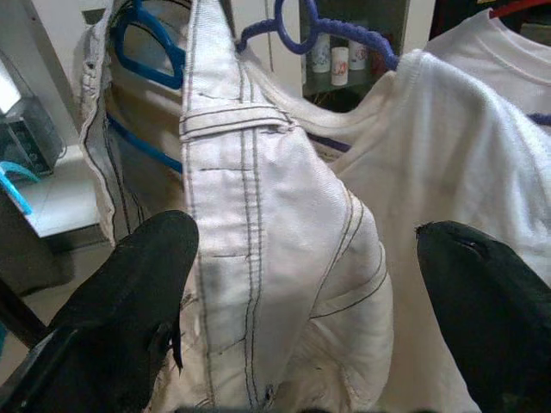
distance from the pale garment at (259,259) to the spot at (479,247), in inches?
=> 4in
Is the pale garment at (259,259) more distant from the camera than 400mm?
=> no
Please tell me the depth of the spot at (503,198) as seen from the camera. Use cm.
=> 17cm
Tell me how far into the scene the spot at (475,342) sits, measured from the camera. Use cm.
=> 7cm
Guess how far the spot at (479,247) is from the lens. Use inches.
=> 3in
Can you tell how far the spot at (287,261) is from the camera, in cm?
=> 18cm
